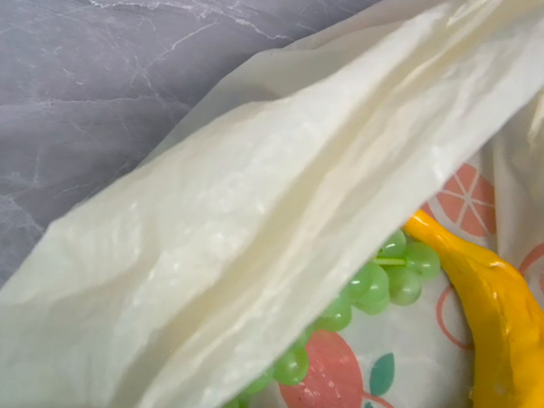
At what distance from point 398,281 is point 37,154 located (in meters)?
0.200

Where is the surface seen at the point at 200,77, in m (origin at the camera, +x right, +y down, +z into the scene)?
(-0.048, -0.077, 0.244)

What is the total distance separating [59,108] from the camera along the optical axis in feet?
0.668

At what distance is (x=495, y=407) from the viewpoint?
0.639 feet

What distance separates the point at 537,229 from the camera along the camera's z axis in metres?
0.245

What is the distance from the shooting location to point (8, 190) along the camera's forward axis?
178mm

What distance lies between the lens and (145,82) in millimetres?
229

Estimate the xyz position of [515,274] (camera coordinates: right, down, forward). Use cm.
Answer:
(11.1, 2.9, 22.2)

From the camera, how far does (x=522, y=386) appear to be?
193 mm

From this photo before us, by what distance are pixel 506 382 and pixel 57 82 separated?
0.262 m

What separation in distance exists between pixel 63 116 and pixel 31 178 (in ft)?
0.132

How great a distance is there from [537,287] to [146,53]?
247 mm

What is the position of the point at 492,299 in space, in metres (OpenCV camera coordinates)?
(0.098, 0.039, 0.214)

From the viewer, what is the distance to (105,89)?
0.219 m

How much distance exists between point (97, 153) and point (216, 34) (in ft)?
0.397

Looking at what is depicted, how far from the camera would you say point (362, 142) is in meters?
0.080

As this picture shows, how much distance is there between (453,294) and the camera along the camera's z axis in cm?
24.1

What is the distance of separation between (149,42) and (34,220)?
133 millimetres
